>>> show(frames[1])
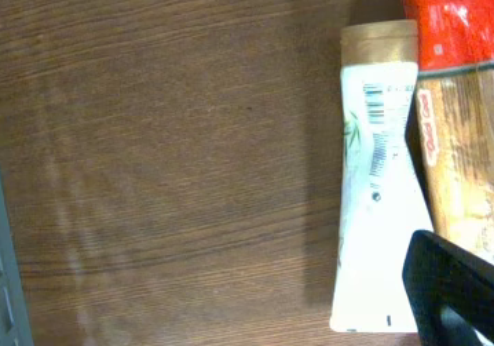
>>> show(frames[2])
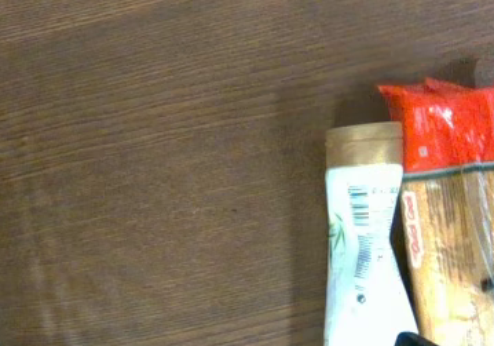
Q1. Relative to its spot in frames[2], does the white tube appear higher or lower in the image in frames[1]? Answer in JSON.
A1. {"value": "higher"}

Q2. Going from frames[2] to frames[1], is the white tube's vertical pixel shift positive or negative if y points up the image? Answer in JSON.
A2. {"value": "positive"}

